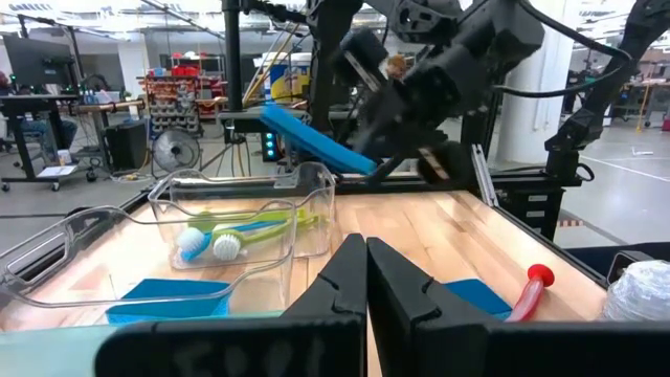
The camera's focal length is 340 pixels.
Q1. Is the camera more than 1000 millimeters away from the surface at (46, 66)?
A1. yes

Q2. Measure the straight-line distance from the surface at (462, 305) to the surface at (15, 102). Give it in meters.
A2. about 4.652 meters

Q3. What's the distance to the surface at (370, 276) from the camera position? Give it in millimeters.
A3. about 87 millimeters

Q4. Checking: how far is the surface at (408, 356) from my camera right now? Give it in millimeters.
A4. about 64 millimeters

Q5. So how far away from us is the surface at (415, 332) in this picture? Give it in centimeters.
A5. about 6.0 centimeters

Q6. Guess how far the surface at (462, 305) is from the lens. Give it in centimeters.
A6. about 6.4 centimeters

